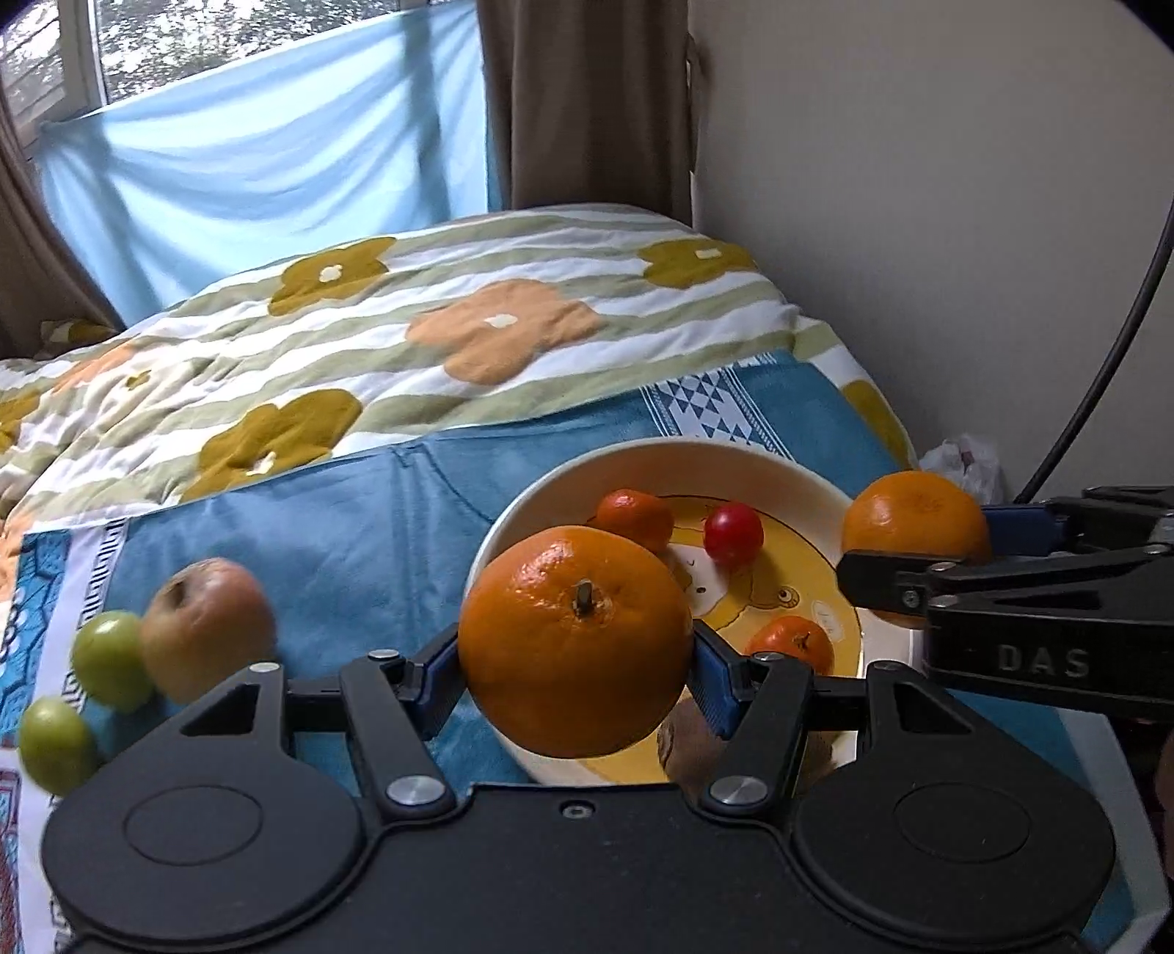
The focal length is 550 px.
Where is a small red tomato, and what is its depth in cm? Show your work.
Position in the image: (731, 528)
Edge pixels: (734, 503), (734, 569)
Apparent size = 569 - 503 = 66 px
Physical size: about 3.2 cm
Distance from the camera = focal length * physical size / apparent size = 550 * 3.2 / 66 = 26.7 cm
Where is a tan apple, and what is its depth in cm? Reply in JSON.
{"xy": [210, 624], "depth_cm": 19.5}
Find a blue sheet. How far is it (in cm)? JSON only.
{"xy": [348, 133], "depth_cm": 111.4}
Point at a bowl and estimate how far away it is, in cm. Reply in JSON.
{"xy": [695, 475], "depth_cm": 29.6}
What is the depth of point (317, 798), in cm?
5.6
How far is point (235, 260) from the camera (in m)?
1.219
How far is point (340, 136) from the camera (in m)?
1.111
